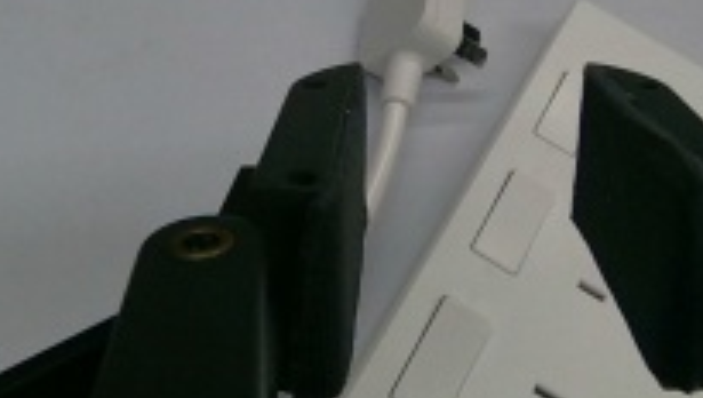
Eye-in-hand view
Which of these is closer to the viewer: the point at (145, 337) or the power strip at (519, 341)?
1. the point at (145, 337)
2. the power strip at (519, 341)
1. the point at (145, 337)
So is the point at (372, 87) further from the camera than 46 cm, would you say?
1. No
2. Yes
1. No
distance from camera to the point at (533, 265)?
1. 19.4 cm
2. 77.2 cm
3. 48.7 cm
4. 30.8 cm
1. 19.4 cm
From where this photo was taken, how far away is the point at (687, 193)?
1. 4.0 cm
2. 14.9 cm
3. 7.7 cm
3. 7.7 cm
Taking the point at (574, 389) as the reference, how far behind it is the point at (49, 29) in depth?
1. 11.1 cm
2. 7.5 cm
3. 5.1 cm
3. 5.1 cm
